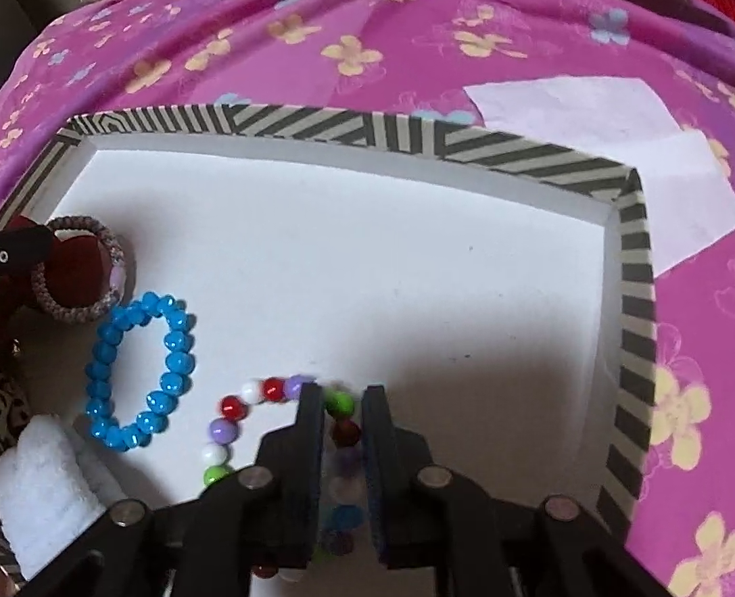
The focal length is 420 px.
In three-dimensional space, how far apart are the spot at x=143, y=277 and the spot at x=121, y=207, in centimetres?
~6.1 cm
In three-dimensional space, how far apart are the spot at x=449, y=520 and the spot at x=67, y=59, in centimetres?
~63.3 cm
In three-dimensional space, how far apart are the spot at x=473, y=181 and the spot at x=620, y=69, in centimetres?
~17.4 cm
